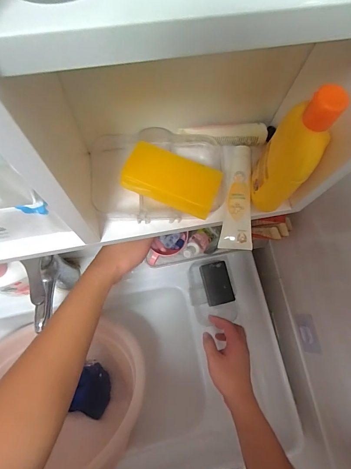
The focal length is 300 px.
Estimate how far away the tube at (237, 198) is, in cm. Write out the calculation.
Endpoints: (235, 146), (235, 249)
True size ~ 11.0 cm
Apparent size = 249 - 146 = 103 px
Distance = focal length * true size / apparent size = 300 * 11.0 / 103 = 32.0 cm
